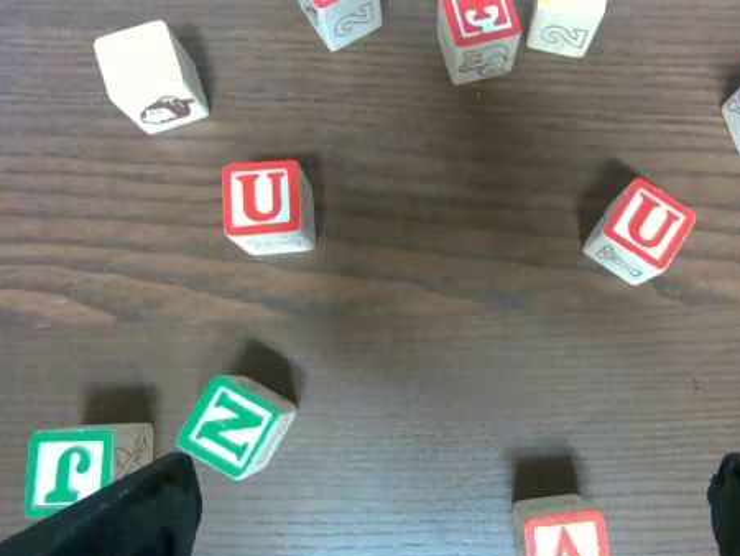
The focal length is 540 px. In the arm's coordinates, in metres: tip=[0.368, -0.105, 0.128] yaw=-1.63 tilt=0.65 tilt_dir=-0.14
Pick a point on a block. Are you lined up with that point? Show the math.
Block: pixel (564, 548)
Spot straight below the gripper: (426, 437)
Error right in the picture ≈ 0.050 m
Error up in the picture ≈ -0.038 m
Picture right, in the arm's axes = (cos(yaw), sin(yaw)) = (cos(-1.63), sin(-1.63)) = (-0.059, -0.998)
Picture up, in the arm's axes = (-sin(yaw), cos(yaw)) = (0.998, -0.059)
Move = error right * picture right + error up * picture up = 0.050 * (-0.059, -0.998) + (-0.038) * (0.998, -0.059) = (-0.041, -0.048) m
Target = tip + move = (0.368, -0.105) + (-0.041, -0.048) = (0.327, -0.153) m
Length of the move = sqrt((-0.041)^2 + (-0.048)^2) = 0.063 m
Lined up (within 0.02 m)? 0.063 >= 0.02, so no
